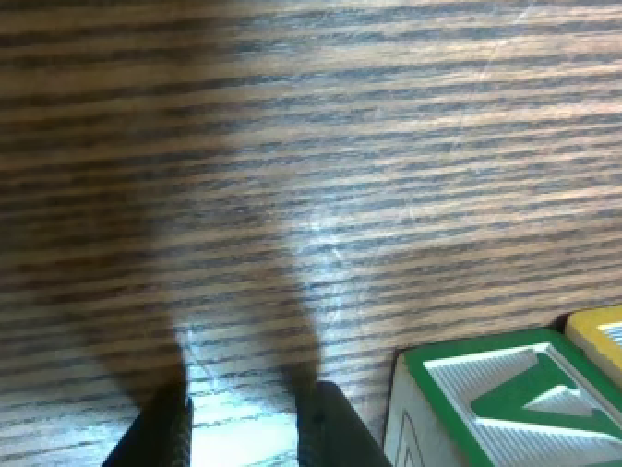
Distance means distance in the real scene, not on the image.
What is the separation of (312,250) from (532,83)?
38 mm

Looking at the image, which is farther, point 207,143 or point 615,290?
point 615,290

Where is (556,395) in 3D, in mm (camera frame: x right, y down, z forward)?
(36, 24, 95)

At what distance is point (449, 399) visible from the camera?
94 mm

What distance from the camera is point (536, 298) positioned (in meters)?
0.106

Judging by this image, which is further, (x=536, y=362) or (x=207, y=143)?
(x=536, y=362)

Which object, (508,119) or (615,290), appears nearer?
(508,119)

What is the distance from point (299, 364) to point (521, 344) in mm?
37

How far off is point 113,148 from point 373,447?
5.0cm

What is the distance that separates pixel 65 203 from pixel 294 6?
0.038 m

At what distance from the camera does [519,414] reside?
9.2 centimetres

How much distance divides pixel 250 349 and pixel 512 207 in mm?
46

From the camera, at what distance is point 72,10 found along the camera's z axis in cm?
6.4

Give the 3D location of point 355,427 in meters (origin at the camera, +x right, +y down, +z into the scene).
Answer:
(0.006, 0.025, 0.082)

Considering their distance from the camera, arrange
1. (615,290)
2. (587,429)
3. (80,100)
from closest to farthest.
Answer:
(80,100) < (587,429) < (615,290)

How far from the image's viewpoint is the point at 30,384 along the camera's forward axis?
0.086 metres

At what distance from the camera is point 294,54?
2.91 inches

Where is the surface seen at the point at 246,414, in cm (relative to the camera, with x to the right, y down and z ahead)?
(-1.1, 3.0, 10.0)

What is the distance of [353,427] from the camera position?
8.2cm

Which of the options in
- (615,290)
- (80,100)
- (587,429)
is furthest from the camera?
(615,290)

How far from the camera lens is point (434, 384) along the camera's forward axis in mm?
97

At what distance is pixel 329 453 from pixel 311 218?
31mm

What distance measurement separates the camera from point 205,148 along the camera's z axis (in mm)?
76
